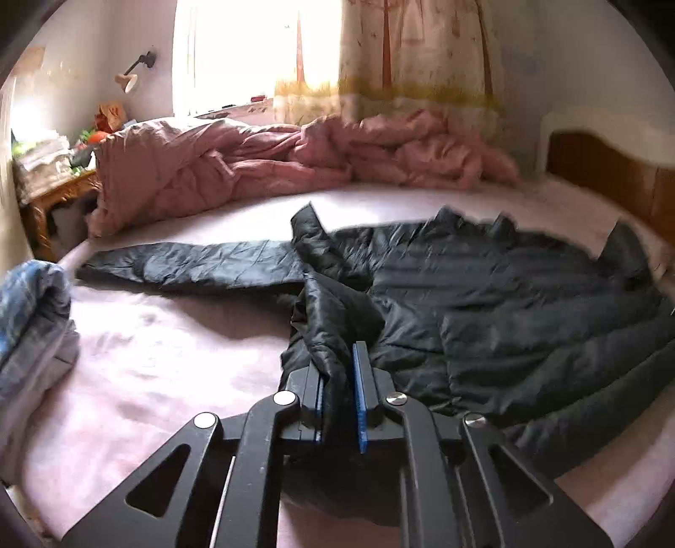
(1) how far away is the surface at (491, 236) from the camera in this shot
Round it. Reply in plain English.
Solution: Around 38 centimeters.
(2) Along the viewing direction, how far away is the black puffer jacket at (506, 295)? Round it. Reply in plain English. If something is missing from the image, reply absent.
Solution: It's 25 centimeters away.
(3) Point to a pink bed sheet, then give the depth in cm. If something is missing from the image, reply absent.
Solution: (169, 358), 19 centimeters
